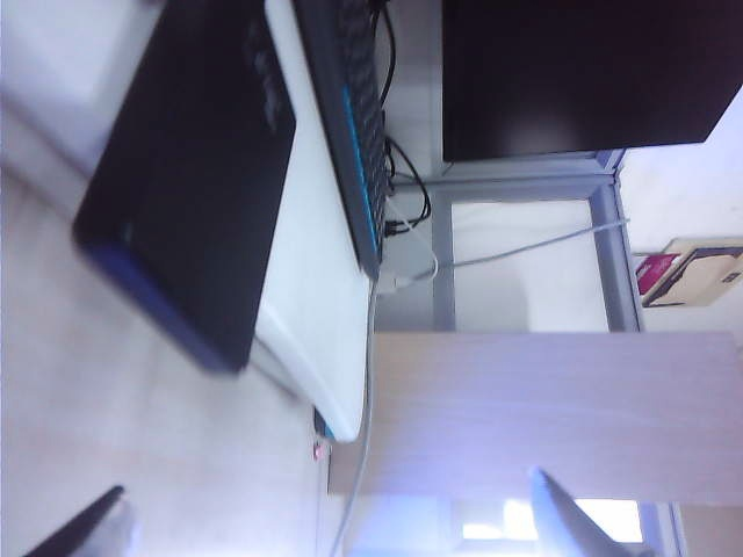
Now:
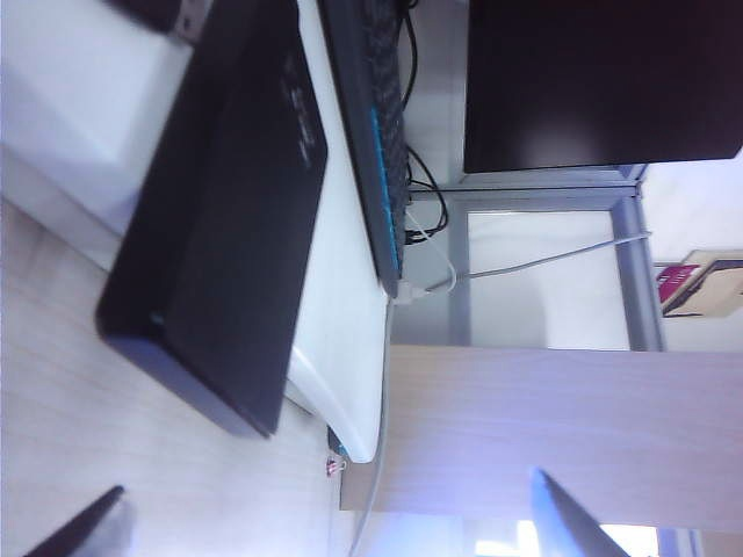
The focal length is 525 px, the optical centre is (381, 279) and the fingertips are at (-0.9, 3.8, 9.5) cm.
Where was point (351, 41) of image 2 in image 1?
[321, 22]
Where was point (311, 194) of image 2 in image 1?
[279, 156]
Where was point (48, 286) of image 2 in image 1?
[33, 240]
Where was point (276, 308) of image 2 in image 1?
[243, 254]
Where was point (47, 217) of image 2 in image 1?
[32, 169]
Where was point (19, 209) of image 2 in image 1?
[8, 169]
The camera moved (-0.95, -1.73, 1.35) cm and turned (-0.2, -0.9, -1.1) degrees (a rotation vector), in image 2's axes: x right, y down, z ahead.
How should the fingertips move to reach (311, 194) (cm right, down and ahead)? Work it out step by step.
Same point in image 1: (279, 156)
Lens distortion: small
Corrected for the turn = (279, 156) rotated by (0.2, 0.9, 1.1) degrees = (290, 153)
Parallax in y = 153 - 194 = -41 px
Pixels from centre = 153 - 279 = -126 px
Depth = (focal length · move down - pixels from centre · move ahead) / parallax = (525 · (-1.73) - (-126) · 1.35) / (-41) = (-908.25 - (-170.1)) / (-41) = -738.15 / (-41) = 18.0 cm
Right of the camera = (x - centre x) · depth / focal length = (311 - 381) · 18.0 / 525 = -2.4 cm
Down from the camera = (y - centre y) · depth / focal length = (194 - 279) · 18.0 / 525 = -2.9 cm
Offset = (right, down, depth) - fingertips = (-2.4, -2.9, 18.0) - (-0.9, 3.8, 9.5) = (-1.5, -6.7, 8.5) cm
Between the fingers? no
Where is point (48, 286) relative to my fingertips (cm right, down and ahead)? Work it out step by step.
Same point in image 1: (33, 240)
Lens distortion: small
Corrected for the turn = (33, 240) rotated by (0.2, 0.9, 1.1) degrees = (45, 232)
Parallax in y = 232 - 286 = -54 px
Pixels from centre = 232 - 279 = -47 px
Depth = (focal length · move down - pixels from centre · move ahead) / parallax = (525 · (-1.73) - (-47) · 1.35) / (-54) = (-908.25 - (-63.45)) / (-54) = -844.8 / (-54) = 15.6 cm
Right of the camera = (x - centre x) · depth / focal length = (48 - 381) · 15.6 / 525 = -9.9 cm
Down from the camera = (y - centre y) · depth / focal length = (286 - 279) · 15.6 / 525 = 0.2 cm
Offset = (right, down, depth) - fingertips = (-9.9, 0.2, 15.6) - (-0.9, 3.8, 9.5) = (-9.0, -3.6, 6.1) cm
Between the fingers? no
